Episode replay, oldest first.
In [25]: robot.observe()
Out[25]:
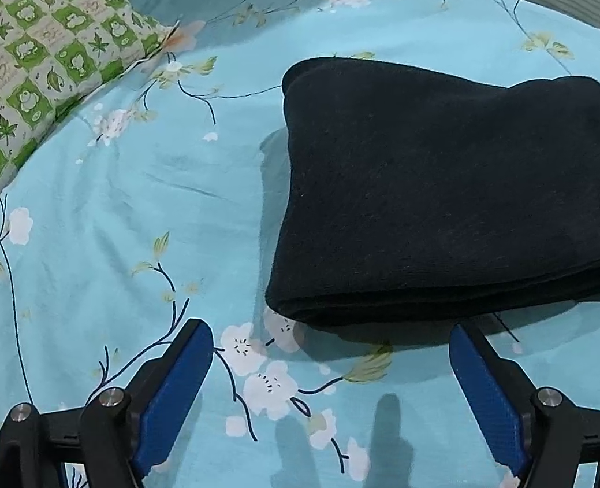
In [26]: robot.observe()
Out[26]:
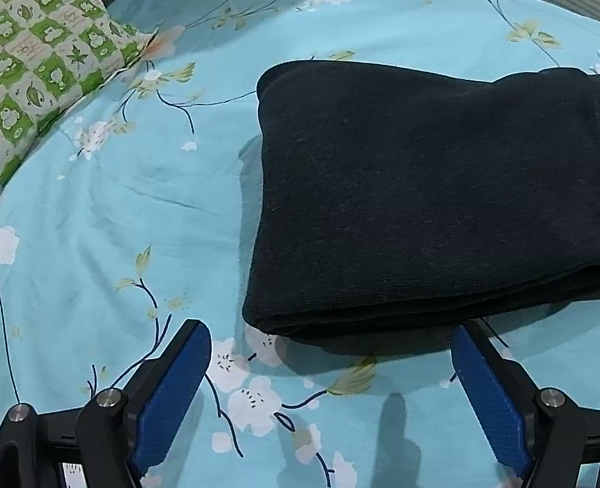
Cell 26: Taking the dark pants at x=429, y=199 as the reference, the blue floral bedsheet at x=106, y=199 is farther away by ten centimetres.
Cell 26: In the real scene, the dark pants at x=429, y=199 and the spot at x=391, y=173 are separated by two centimetres, point to point.
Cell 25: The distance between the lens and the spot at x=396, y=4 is thirty-four centimetres.
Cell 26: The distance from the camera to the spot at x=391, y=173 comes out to fifteen centimetres.
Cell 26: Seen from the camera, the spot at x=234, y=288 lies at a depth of nineteen centimetres.
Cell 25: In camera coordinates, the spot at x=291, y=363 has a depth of seventeen centimetres.
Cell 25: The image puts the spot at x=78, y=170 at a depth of twenty-six centimetres.
